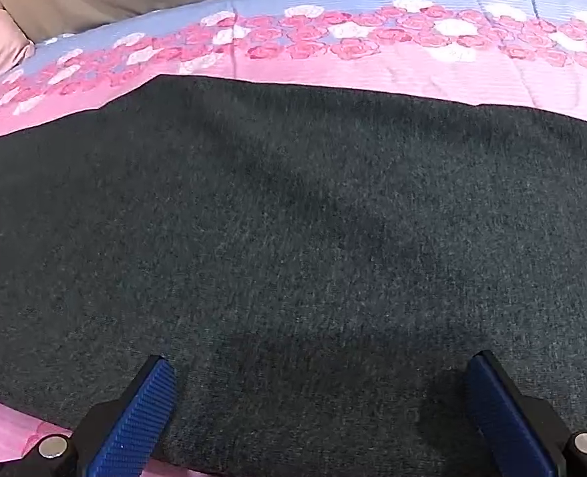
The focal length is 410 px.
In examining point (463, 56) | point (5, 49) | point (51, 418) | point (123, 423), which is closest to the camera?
point (123, 423)

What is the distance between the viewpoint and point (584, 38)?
0.275 metres

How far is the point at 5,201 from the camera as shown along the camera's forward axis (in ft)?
0.679

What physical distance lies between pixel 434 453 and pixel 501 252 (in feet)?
0.254

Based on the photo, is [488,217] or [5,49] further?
[5,49]

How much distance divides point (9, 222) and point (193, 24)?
292mm

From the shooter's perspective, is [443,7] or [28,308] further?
[443,7]

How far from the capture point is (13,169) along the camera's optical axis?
0.228 meters

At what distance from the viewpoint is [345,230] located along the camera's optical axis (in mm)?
157

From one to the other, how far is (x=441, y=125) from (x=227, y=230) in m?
0.112

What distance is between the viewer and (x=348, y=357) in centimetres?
12.6

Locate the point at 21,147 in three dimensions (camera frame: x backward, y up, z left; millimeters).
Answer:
(-246, 67, 197)

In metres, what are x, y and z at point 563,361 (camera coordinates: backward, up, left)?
(-0.109, -0.039, -0.087)

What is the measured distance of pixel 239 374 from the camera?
128mm

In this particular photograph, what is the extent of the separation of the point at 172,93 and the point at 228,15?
0.201 meters

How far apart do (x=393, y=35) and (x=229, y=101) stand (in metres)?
0.162

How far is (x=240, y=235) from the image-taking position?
6.47 inches

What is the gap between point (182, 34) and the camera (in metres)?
0.370

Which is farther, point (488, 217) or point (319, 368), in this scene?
point (488, 217)

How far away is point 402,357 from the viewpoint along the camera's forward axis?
0.122 m

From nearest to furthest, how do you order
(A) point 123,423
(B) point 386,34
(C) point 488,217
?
1. (A) point 123,423
2. (C) point 488,217
3. (B) point 386,34

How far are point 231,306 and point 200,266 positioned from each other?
24 millimetres

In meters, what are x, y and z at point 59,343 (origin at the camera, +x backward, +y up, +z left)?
(-0.144, -0.041, 0.095)
